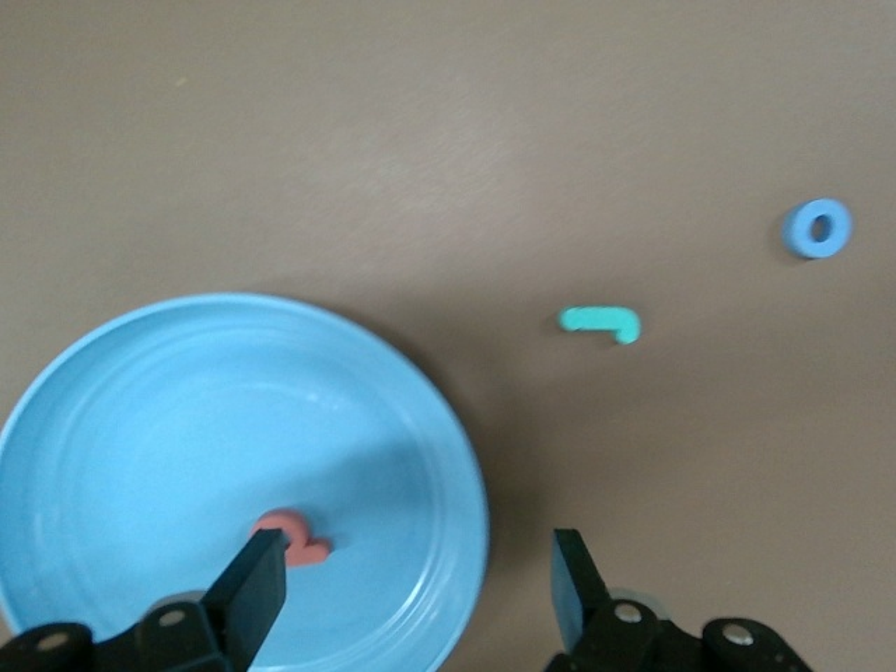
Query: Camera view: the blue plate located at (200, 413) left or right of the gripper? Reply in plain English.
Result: The blue plate is positioned to the gripper's left.
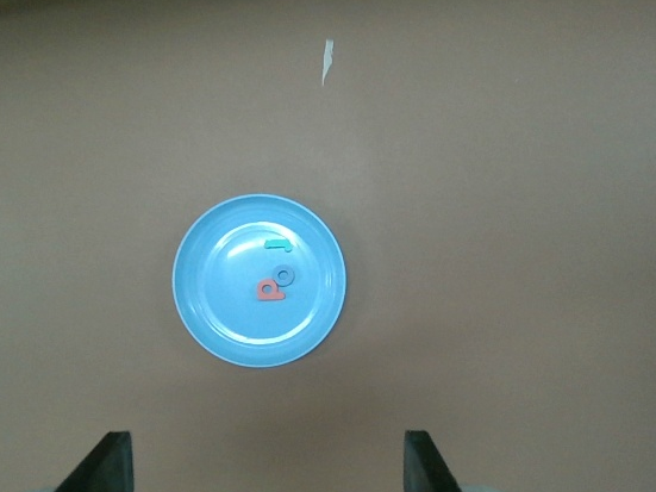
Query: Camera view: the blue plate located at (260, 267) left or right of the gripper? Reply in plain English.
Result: The blue plate is positioned to the gripper's left.
